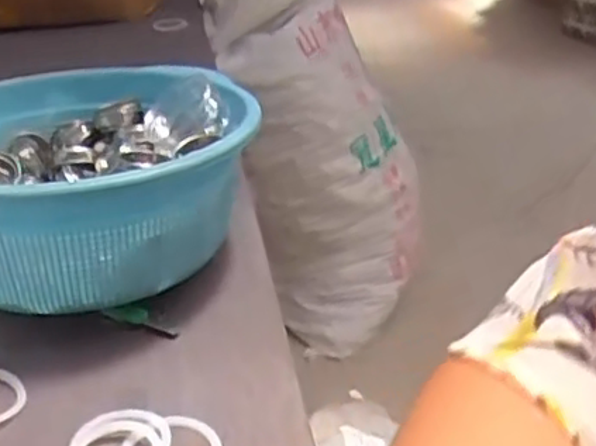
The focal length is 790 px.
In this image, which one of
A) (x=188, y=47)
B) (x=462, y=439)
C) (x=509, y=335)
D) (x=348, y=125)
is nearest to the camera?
(x=462, y=439)

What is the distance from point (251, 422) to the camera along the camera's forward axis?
18.59 inches

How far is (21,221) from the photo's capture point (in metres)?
0.47

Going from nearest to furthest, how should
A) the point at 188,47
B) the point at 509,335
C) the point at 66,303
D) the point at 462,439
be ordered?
the point at 462,439 < the point at 509,335 < the point at 66,303 < the point at 188,47

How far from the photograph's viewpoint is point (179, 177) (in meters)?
0.50

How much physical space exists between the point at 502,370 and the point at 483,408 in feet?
0.05

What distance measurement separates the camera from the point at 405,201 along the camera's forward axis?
5.596ft

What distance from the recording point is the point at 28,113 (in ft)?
2.26

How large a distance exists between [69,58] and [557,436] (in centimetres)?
133.8

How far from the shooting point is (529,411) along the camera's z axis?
0.826 feet

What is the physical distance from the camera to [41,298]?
1.707 ft

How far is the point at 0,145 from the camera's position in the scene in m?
0.68

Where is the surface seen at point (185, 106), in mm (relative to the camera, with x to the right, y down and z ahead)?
(-97, -100, 666)

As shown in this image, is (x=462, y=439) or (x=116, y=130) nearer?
(x=462, y=439)

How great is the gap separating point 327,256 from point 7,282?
3.625 feet

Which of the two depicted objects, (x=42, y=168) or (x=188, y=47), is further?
(x=188, y=47)

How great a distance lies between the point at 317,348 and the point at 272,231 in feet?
0.83

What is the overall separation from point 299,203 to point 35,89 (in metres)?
0.93

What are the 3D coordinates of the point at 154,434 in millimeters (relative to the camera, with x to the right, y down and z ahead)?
(-84, 122, 456)

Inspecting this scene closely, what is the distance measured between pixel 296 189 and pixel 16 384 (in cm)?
109.7

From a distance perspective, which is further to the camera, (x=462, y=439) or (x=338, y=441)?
(x=338, y=441)

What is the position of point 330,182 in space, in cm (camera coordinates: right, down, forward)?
(6.0, -7.9, 152.4)

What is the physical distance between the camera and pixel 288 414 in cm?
47.9
